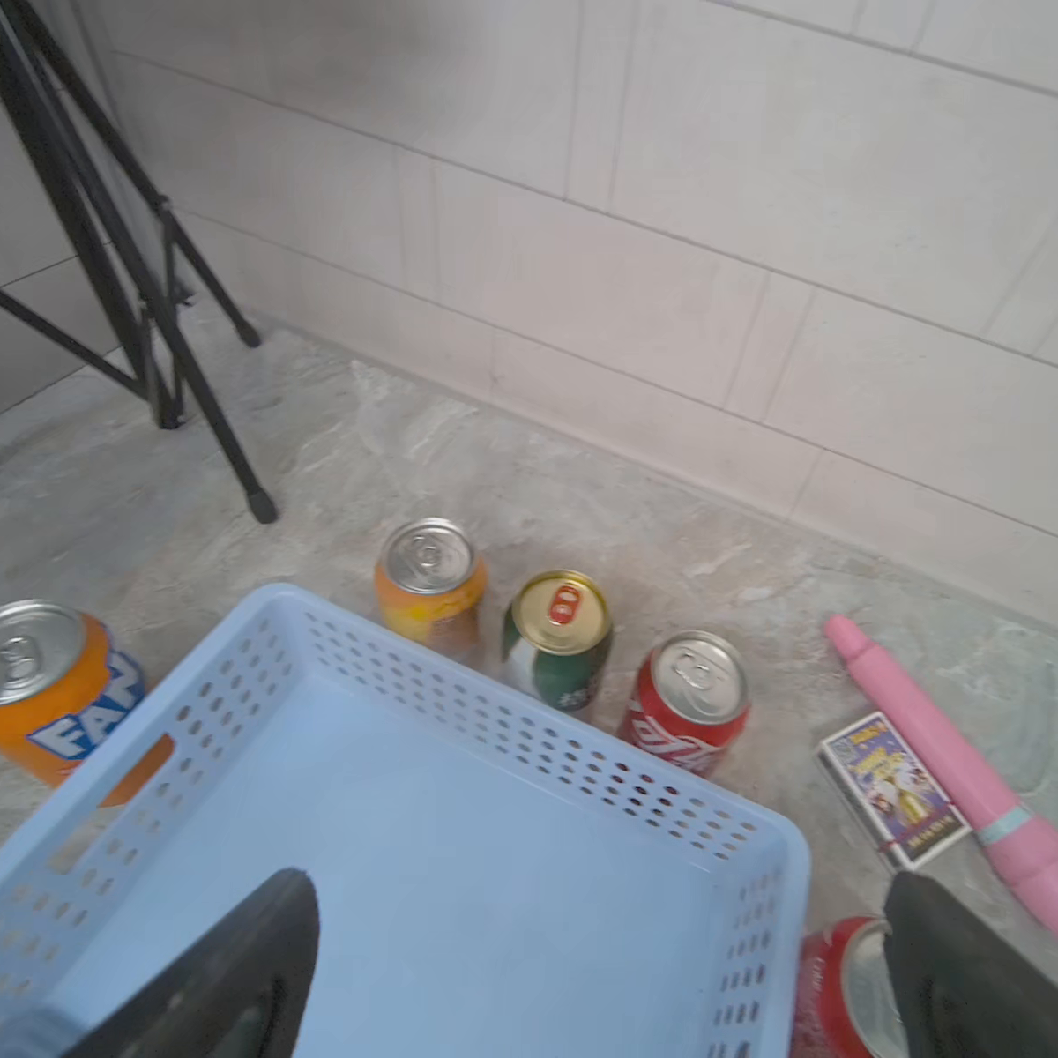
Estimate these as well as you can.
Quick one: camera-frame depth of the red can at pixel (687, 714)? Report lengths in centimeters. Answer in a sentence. In this image, the depth of the red can at pixel (687, 714) is roughly 30.8 cm.
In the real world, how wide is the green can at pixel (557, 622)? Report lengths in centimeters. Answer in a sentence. For the green can at pixel (557, 622), the width is 6.0 cm.
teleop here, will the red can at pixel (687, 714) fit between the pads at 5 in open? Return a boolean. true
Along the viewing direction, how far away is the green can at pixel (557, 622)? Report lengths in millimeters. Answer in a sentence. The green can at pixel (557, 622) appears at a camera distance of 331 mm.
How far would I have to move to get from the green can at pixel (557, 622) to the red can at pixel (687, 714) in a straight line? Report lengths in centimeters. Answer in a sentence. The real-world distance between the green can at pixel (557, 622) and the red can at pixel (687, 714) is approximately 8.4 cm.
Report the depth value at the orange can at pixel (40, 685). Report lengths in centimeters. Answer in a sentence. From the viewpoint of this photo, the orange can at pixel (40, 685) is 26.9 cm away.
